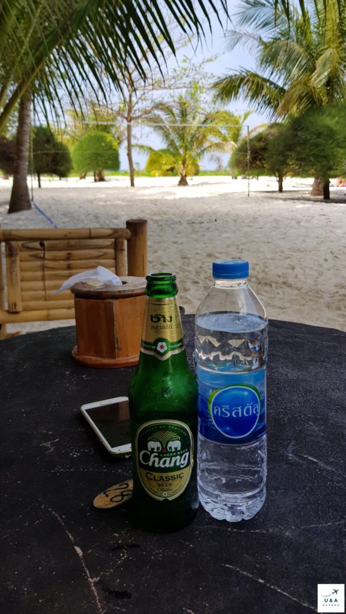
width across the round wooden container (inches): 4.6
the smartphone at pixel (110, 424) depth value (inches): 31.1
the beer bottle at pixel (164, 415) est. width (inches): 2.2
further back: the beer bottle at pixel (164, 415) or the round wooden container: round wooden container
